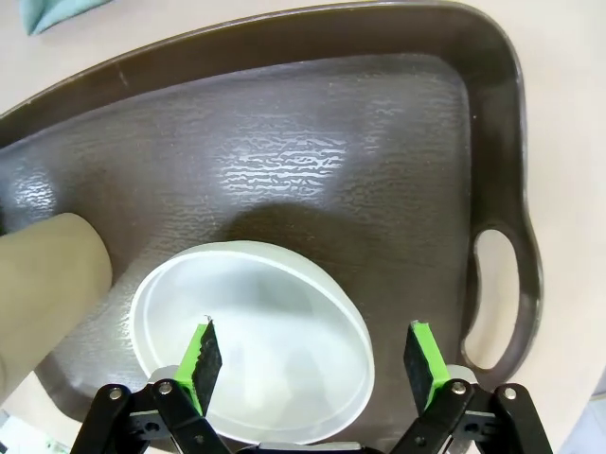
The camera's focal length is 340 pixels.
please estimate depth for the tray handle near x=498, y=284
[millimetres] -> 170mm
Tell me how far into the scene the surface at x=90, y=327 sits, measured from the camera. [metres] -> 0.231m
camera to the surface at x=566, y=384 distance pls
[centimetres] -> 19.2cm
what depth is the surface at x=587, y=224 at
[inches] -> 5.9in
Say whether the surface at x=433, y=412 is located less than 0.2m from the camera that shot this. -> yep
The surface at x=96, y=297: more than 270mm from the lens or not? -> nope
